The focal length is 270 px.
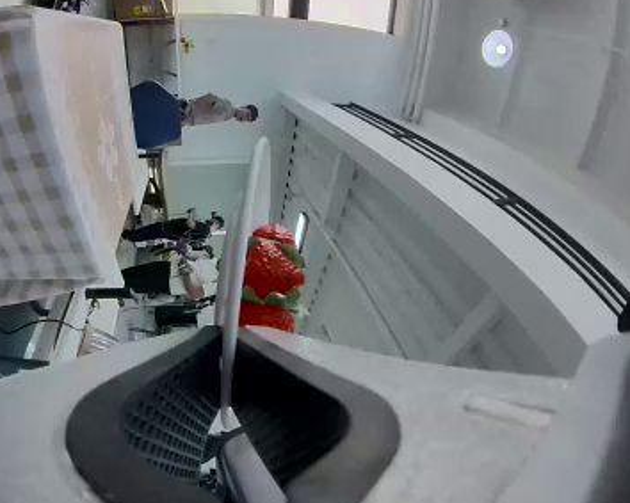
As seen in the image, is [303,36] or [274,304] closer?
[274,304]

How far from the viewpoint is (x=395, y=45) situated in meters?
3.959

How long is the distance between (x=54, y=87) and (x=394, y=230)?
106.01 inches

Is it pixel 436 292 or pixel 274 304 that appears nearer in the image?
pixel 274 304

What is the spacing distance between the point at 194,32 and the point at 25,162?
377.7 centimetres

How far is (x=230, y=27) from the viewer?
2.771 metres

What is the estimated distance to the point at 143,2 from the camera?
1.760 metres

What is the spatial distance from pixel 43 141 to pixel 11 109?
0.266 ft

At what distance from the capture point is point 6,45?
0.141 m

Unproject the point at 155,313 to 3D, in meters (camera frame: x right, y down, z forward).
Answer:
(-2.886, 1.302, 4.486)

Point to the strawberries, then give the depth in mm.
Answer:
(269, 274), 130 mm

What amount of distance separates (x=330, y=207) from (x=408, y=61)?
11.194 ft

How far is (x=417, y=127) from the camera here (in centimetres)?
438.5

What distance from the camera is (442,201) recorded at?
66.59 inches

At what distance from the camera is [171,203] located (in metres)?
4.289

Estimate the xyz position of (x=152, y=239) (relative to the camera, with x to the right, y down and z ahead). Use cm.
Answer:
(-216.9, -10.4, 318.6)

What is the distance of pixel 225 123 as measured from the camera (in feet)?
12.315

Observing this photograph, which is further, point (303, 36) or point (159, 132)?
point (303, 36)
